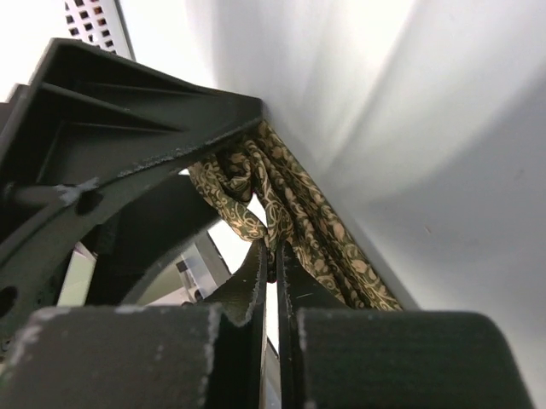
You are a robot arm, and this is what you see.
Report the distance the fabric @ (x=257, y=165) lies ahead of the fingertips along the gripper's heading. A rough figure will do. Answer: 2 centimetres.
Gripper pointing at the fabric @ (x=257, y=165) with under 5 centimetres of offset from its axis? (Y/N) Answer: Y.
